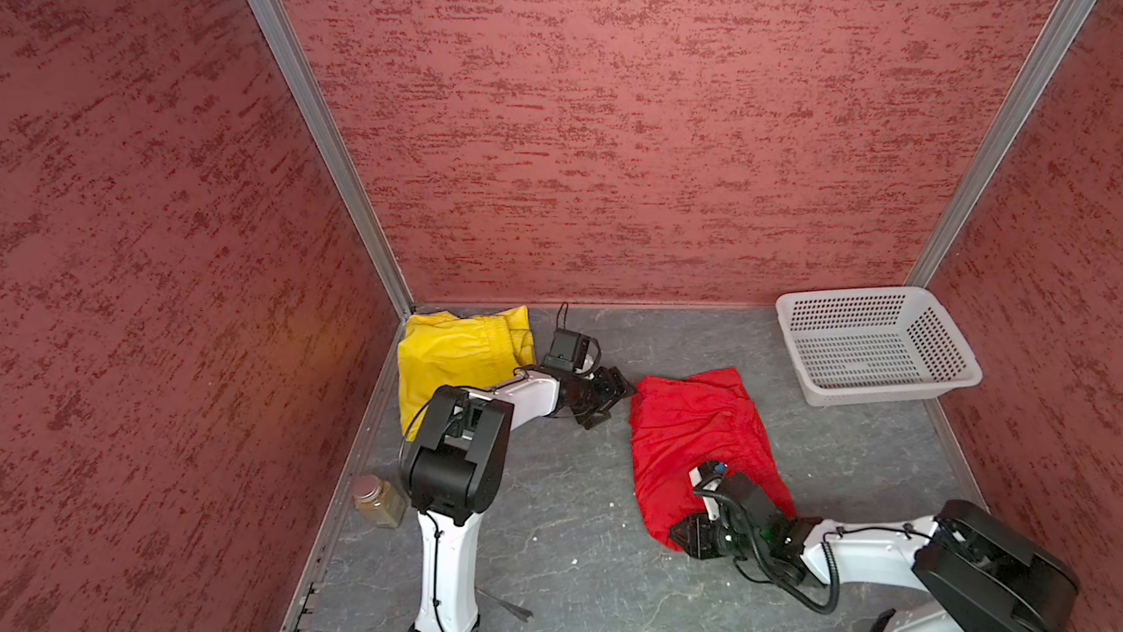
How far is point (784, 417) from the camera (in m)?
1.049
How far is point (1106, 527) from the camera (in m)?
0.744
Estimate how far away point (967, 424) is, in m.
1.046
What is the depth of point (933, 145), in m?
0.970
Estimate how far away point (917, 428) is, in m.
1.047
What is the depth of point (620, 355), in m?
1.153
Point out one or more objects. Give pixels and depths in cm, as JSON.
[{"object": "white plastic basket", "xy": [846, 347], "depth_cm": 115.9}]
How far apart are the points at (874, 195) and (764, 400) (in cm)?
46.6
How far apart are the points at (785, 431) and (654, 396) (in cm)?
27.2
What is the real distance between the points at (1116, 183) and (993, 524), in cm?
58.1
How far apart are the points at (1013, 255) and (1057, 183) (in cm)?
13.5
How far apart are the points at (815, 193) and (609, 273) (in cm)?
46.8
